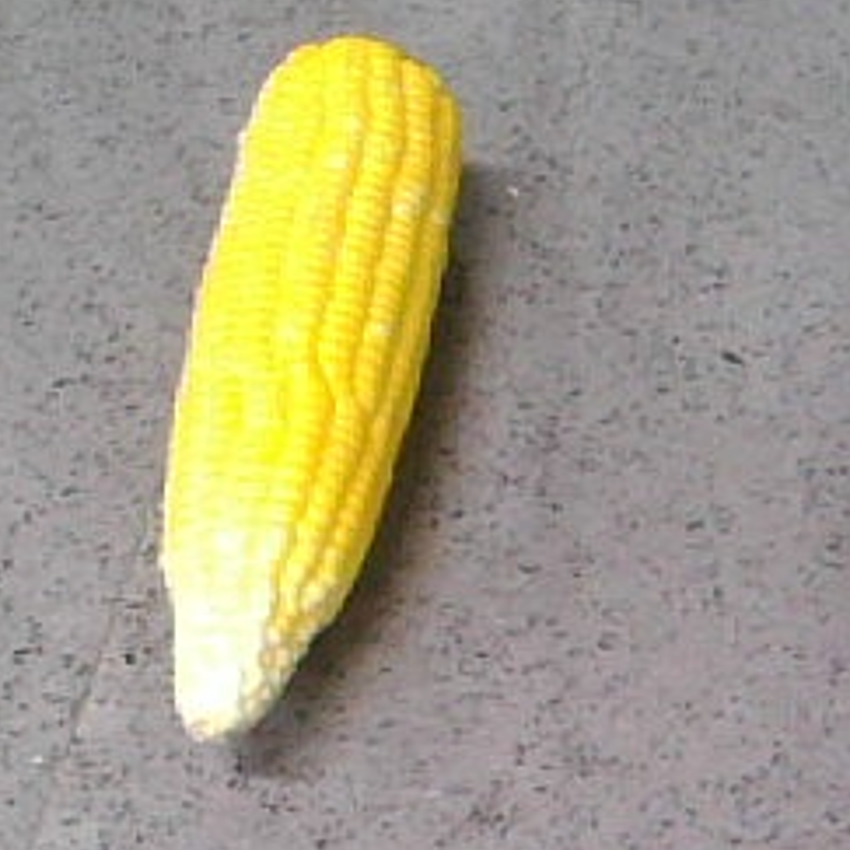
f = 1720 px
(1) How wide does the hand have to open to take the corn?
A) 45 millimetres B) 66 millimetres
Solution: A) 45 millimetres
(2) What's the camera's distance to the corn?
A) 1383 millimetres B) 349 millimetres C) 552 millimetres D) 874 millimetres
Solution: B) 349 millimetres
